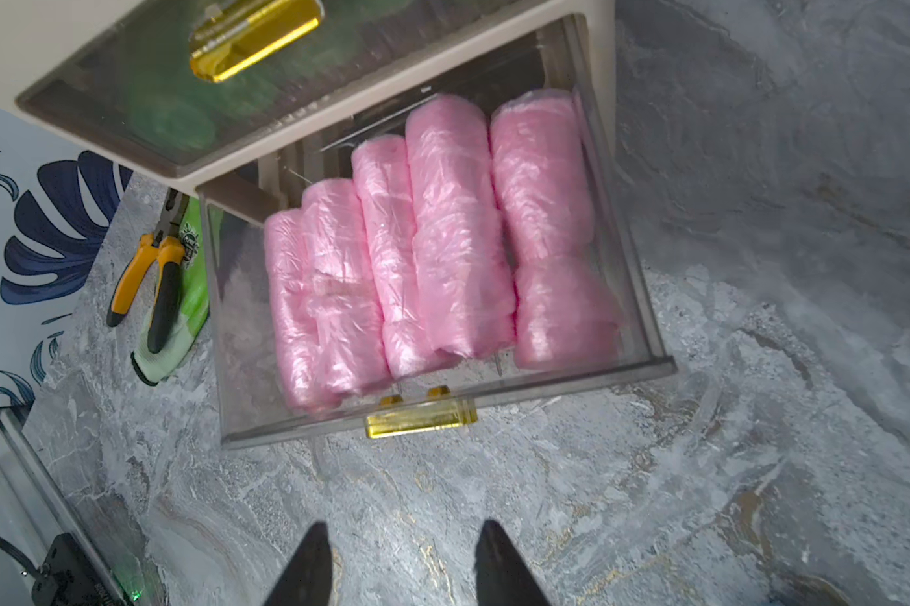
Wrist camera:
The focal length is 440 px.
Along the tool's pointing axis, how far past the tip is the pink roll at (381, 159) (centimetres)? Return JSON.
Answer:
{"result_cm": 14.0}
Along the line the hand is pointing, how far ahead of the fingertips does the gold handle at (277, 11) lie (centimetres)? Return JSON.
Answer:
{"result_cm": 8.0}
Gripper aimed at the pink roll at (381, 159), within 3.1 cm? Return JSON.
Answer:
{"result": false}
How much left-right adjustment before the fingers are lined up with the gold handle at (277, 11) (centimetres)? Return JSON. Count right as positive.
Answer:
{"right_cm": -3.8}
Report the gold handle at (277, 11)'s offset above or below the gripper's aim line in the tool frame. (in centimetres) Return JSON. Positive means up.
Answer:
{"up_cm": 10.1}
